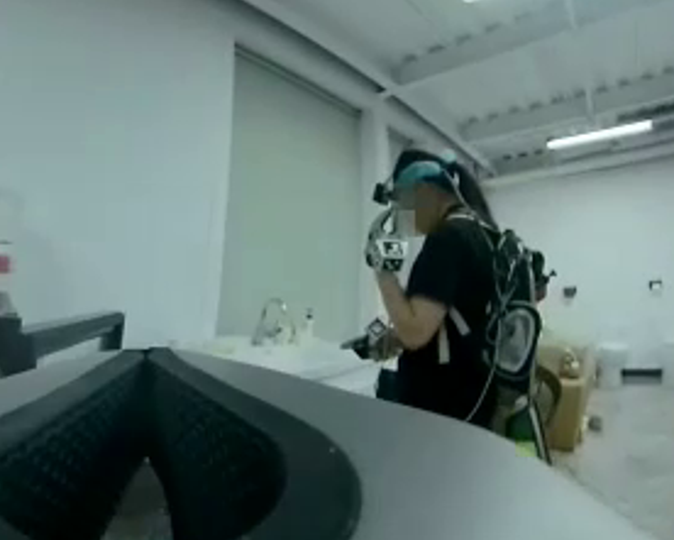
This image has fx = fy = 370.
Comparing the spot at pixel (360, 279) and the spot at pixel (101, 8), the more distant object is the spot at pixel (360, 279).
Comparing the spot at pixel (54, 343) and the spot at pixel (260, 152), the more distant object is the spot at pixel (260, 152).
Comparing the spot at pixel (421, 74) and the spot at pixel (284, 245), the more distant object is the spot at pixel (421, 74).
By my estimate, the spot at pixel (211, 233) is 1.67 m from the camera.
